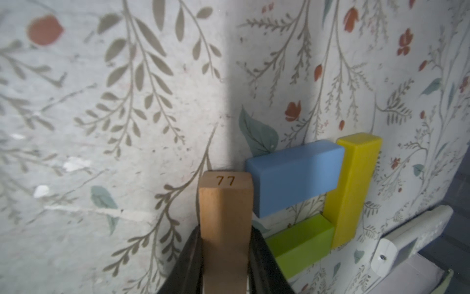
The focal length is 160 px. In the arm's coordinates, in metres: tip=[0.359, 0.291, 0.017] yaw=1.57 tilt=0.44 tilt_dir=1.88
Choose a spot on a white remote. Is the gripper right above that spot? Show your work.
White remote: at (408, 238)
Where the gripper would land: (229, 238)
Gap right in the picture ≈ 0.247 m
Gap up in the picture ≈ -0.094 m
Picture right, in the arm's axes = (cos(yaw), sin(yaw)) = (cos(1.57), sin(1.57)) = (0.001, 1.000)
Picture up, in the arm's axes = (-sin(yaw), cos(yaw)) = (-1.000, 0.001)
Move = gap right × picture right + gap up × picture up = 0.247 × (0.001, 1.000) + (-0.094) × (-1.000, 0.001) = (0.094, 0.247) m
New position = tip + move = (0.359, 0.291) + (0.094, 0.247) = (0.453, 0.538) m
Distance to move = √(0.094² + 0.247²) = 0.264 m
Lined up (within 0.02 m)? 0.264 ≥ 0.02, so no
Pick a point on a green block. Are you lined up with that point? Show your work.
Green block: at (299, 245)
Where the gripper would land: (229, 238)
Gap right in the picture ≈ 0.052 m
Gap up in the picture ≈ -0.022 m
Picture right, in the arm's axes = (cos(yaw), sin(yaw)) = (cos(1.57), sin(1.57)) = (0.001, 1.000)
Picture up, in the arm's axes = (-sin(yaw), cos(yaw)) = (-1.000, 0.001)
Move = gap right × picture right + gap up × picture up = 0.052 × (0.001, 1.000) + (-0.022) × (-1.000, 0.001) = (0.022, 0.052) m
New position = tip + move = (0.359, 0.291) + (0.022, 0.052) = (0.381, 0.343) m
Distance to move = √(0.022² + 0.052²) = 0.056 m
Lined up (within 0.02 m)? 0.056 ≥ 0.02, so no
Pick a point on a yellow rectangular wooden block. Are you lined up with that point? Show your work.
Yellow rectangular wooden block: at (361, 144)
Where the gripper would land: (229, 238)
Gap right in the picture ≈ 0.093 m
Gap up in the picture ≈ 0.043 m
Picture right, in the arm's axes = (cos(yaw), sin(yaw)) = (cos(1.57), sin(1.57)) = (0.001, 1.000)
Picture up, in the arm's axes = (-sin(yaw), cos(yaw)) = (-1.000, 0.001)
Move = gap right × picture right + gap up × picture up = 0.093 × (0.001, 1.000) + 0.043 × (-1.000, 0.001) = (-0.043, 0.093) m
New position = tip + move = (0.359, 0.291) + (-0.043, 0.093) = (0.316, 0.384) m
Distance to move = √((-0.043)² + 0.093²) = 0.102 m
Lined up (within 0.02 m)? 0.102 ≥ 0.02, so no
